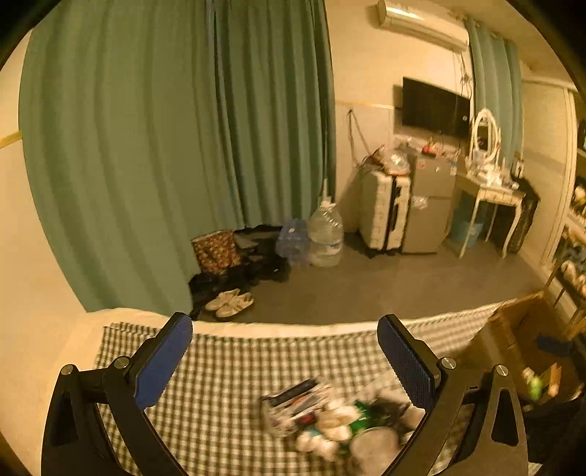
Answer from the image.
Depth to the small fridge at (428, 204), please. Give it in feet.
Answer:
4.5
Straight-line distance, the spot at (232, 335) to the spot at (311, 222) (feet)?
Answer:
3.8
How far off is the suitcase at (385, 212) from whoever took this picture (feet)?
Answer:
4.7
